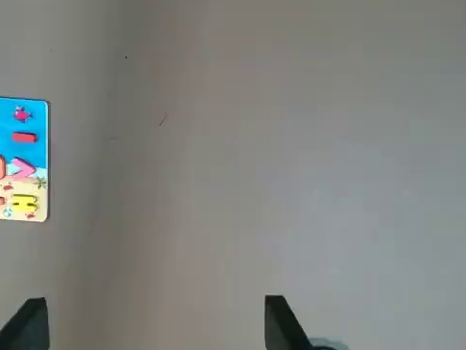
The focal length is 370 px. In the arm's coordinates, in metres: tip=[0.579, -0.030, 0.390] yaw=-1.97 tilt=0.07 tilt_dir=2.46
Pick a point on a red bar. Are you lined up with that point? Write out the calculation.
Red bar: at (24, 138)
Where the gripper would land: (180, 157)
Error right in the picture: about -0.222 m
Error up in the picture: about 0.028 m
Picture right, in the arm's axes = (cos(yaw), sin(yaw)) = (cos(-1.97), sin(-1.97)) = (-0.389, -0.921)
Picture up, in the arm's axes = (-sin(yaw), cos(yaw)) = (0.921, -0.389)
Move = error right * picture right + error up * picture up = -0.222 * (-0.389, -0.921) + 0.028 * (0.921, -0.389) = (0.112, 0.194) m
Target = tip + move = (0.579, -0.030) + (0.112, 0.194) = (0.691, 0.164) m
Length of the move = sqrt(0.112^2 + 0.194^2) = 0.224 m
Lined up (within 0.02 m)? 0.224 >= 0.02, so no
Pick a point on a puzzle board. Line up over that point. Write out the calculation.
Puzzle board: at (42, 128)
Where the gripper would land: (180, 157)
Error right in the picture: about -0.195 m
Error up in the picture: about 0.043 m
Picture right, in the arm's axes = (cos(yaw), sin(yaw)) = (cos(-1.97), sin(-1.97)) = (-0.389, -0.921)
Picture up, in the arm's axes = (-sin(yaw), cos(yaw)) = (0.921, -0.389)
Move = error right * picture right + error up * picture up = -0.195 * (-0.389, -0.921) + 0.043 * (0.921, -0.389) = (0.115, 0.163) m
Target = tip + move = (0.579, -0.030) + (0.115, 0.163) = (0.694, 0.133) m
Length of the move = sqrt(0.115^2 + 0.163^2) = 0.199 m
Lined up before the move (within 0.02 m)? 0.199 >= 0.02, so no
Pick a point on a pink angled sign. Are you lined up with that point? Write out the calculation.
Pink angled sign: at (30, 169)
Where the gripper would land: (180, 157)
Error right in the picture: about -0.218 m
Error up in the picture: about -0.017 m
Picture right, in the arm's axes = (cos(yaw), sin(yaw)) = (cos(-1.97), sin(-1.97)) = (-0.389, -0.921)
Picture up, in the arm's axes = (-sin(yaw), cos(yaw)) = (0.921, -0.389)
Move = error right * picture right + error up * picture up = -0.218 * (-0.389, -0.921) + (-0.017) * (0.921, -0.389) = (0.069, 0.207) m
Target = tip + move = (0.579, -0.030) + (0.069, 0.207) = (0.648, 0.177) m
Length of the move = sqrt(0.069^2 + 0.207^2) = 0.218 m
Lined up (within 0.02 m)? 0.218 >= 0.02, so no
